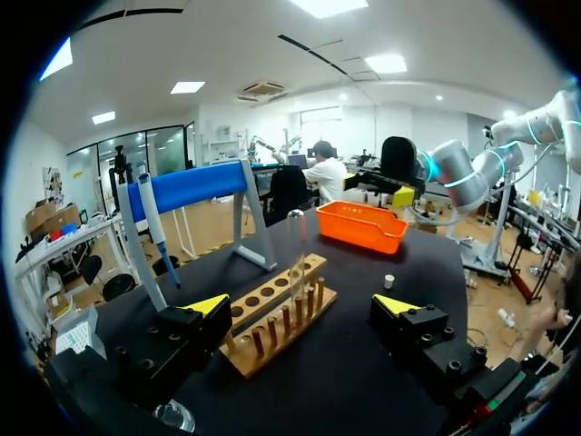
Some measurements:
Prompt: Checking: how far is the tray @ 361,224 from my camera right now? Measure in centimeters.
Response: Approximately 54 centimeters.

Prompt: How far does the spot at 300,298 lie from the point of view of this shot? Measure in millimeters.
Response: Estimated at 286 millimeters.

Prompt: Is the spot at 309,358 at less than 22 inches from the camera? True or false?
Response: True

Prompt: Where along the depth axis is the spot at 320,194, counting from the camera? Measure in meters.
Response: 2.05 meters.

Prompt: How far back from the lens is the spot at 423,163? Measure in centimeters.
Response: 36 centimeters or so.

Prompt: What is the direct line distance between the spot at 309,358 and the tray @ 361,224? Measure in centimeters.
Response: My estimate is 40 centimeters.

